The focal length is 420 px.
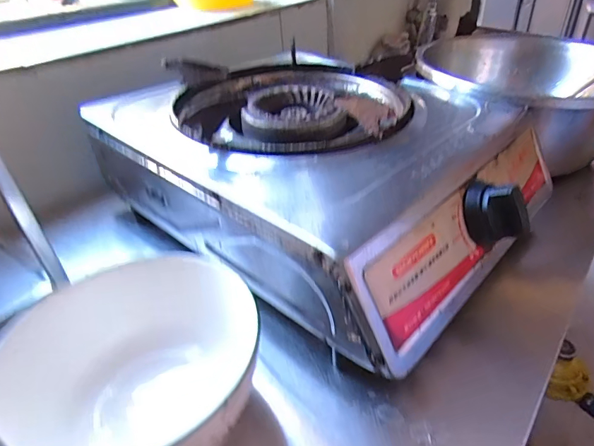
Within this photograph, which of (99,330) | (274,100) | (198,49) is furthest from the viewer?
(198,49)

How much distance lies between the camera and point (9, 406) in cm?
26.4

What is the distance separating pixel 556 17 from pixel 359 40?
1.280m

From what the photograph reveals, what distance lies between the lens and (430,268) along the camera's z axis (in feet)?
0.903

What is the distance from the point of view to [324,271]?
0.248 m

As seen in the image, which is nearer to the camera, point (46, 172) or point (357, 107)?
point (357, 107)

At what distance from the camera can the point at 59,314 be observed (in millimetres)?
285

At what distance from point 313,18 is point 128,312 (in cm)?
60.6

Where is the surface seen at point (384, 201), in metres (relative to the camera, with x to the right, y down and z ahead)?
(0.058, -0.014, 0.275)

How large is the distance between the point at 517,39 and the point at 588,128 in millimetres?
230

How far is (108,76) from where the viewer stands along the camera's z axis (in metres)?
0.502

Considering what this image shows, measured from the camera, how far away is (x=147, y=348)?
0.963ft

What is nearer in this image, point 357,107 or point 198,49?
point 357,107

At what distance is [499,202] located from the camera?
29.4 centimetres

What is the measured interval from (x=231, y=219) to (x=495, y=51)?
49.4 centimetres

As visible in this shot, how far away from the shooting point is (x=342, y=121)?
384 mm

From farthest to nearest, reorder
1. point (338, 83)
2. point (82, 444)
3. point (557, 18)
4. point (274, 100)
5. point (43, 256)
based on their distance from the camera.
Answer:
point (557, 18), point (338, 83), point (274, 100), point (43, 256), point (82, 444)

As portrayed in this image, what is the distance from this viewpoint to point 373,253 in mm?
247

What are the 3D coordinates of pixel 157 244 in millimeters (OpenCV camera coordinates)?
(-135, 22, 436)

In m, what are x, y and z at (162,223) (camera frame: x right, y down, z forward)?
(-0.121, 0.001, 0.405)

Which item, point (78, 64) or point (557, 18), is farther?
point (557, 18)
